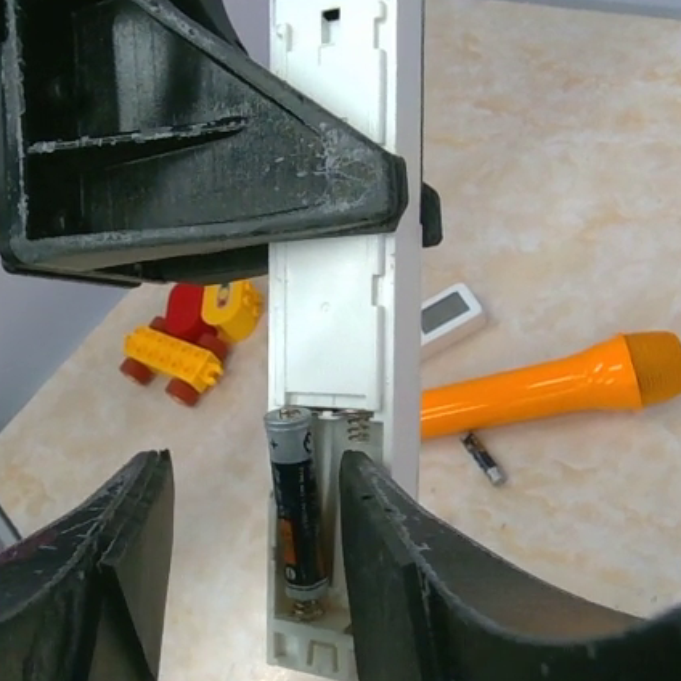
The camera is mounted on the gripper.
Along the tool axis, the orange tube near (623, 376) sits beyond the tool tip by 18 cm.
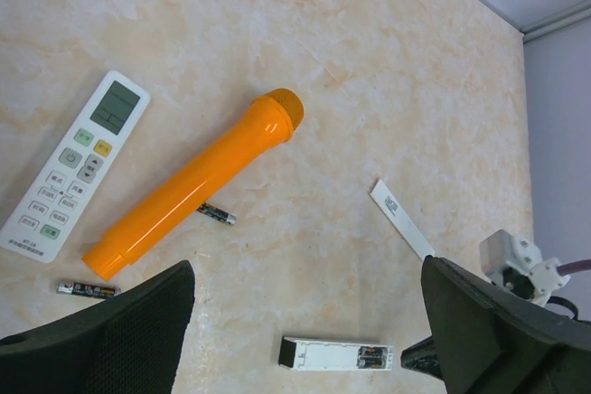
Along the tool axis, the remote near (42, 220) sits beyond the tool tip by 8 cm.
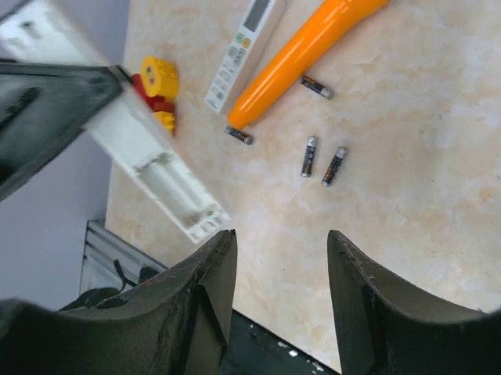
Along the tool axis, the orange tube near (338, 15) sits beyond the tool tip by 23 cm.
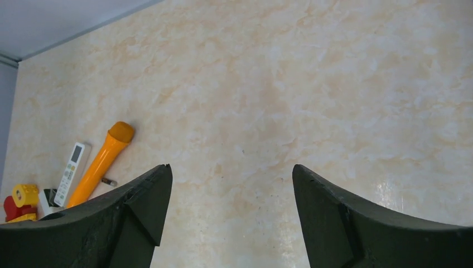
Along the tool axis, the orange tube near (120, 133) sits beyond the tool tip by 24 cm.
